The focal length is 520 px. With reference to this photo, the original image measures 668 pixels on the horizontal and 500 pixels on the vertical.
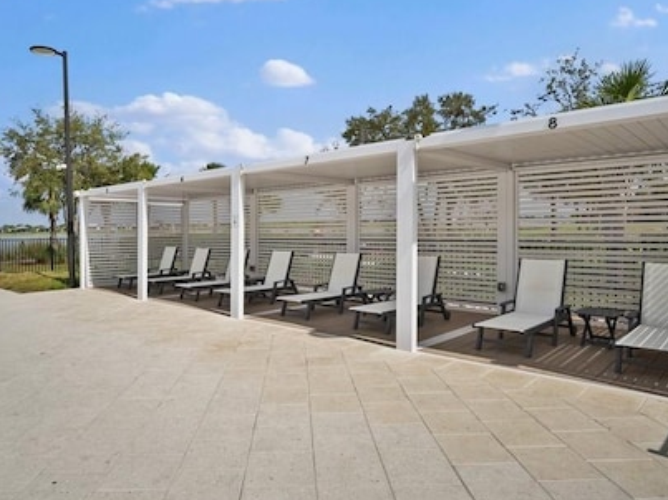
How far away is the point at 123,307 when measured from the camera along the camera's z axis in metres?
10.8

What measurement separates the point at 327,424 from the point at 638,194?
612 centimetres

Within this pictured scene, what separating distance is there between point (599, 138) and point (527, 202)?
7.84 feet

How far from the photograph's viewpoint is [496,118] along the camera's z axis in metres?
28.0

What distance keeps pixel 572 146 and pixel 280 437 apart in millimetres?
5642

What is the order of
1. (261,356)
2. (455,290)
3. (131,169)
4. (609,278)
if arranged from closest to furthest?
(261,356)
(609,278)
(455,290)
(131,169)

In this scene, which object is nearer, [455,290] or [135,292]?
[455,290]

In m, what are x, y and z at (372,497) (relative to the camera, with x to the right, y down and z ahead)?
(0.21, 1.42, 3.10)

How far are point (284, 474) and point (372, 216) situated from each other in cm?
794

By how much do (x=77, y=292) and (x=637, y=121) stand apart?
42.6ft

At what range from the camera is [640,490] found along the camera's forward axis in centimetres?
324

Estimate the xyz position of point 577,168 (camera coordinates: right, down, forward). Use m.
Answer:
(3.77, -1.29, 8.31)

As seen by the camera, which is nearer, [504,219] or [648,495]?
[648,495]

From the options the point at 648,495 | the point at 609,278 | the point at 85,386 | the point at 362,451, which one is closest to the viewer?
the point at 648,495

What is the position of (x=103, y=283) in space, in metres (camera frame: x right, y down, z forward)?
(-6.75, 0.98, 14.91)

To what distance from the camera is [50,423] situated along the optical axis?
14.1 ft

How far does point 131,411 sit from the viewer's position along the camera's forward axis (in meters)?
4.58

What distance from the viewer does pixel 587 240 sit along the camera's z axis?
27.4 feet

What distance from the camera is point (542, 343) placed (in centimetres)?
722

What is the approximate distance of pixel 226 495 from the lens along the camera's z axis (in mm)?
3090

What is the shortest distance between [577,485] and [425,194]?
7474 mm

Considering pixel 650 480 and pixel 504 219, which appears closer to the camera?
pixel 650 480

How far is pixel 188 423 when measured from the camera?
4.30 metres
